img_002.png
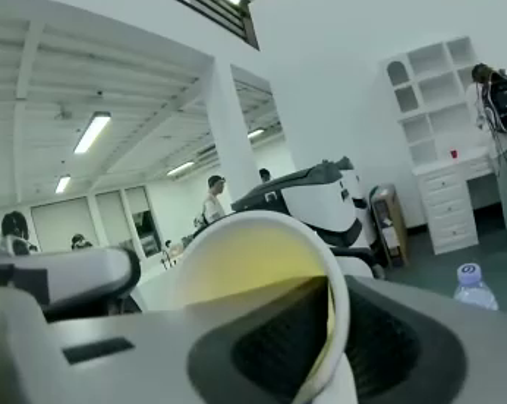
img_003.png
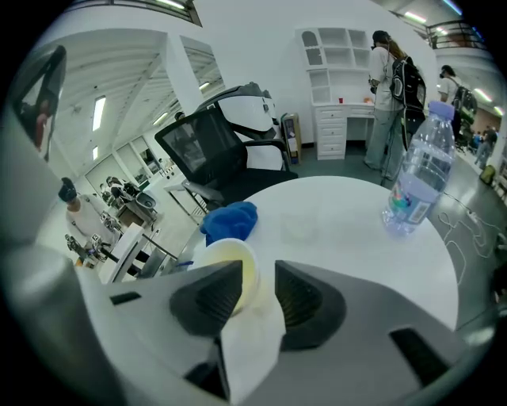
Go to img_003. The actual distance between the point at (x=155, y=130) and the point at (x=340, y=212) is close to 7.21m.
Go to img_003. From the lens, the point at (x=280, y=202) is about 0.27m away.
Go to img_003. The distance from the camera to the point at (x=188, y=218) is 1.79m.
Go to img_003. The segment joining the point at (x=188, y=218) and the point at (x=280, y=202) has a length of 1.95m.
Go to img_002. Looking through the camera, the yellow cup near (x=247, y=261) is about 0.14m away.
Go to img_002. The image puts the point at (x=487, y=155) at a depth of 1.00m.
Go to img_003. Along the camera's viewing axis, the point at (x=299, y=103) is 1.50m out.
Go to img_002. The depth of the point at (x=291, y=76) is 2.36m.
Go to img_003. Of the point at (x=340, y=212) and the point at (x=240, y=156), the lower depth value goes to the point at (x=340, y=212).
